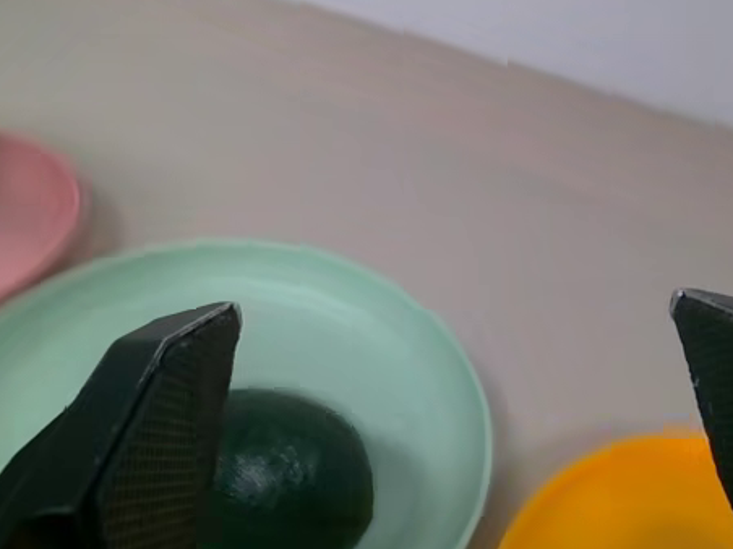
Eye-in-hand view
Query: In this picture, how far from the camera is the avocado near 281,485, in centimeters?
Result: 17 centimeters, roughly.
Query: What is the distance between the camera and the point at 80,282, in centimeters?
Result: The camera is 26 centimeters from the point at 80,282.
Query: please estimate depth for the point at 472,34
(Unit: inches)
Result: The camera is 24 inches from the point at 472,34.
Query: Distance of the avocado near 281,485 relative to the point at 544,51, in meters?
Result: Looks like 0.52 meters.
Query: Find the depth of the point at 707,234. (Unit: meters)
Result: Somewhere near 0.38 meters.
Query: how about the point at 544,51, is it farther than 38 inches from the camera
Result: No
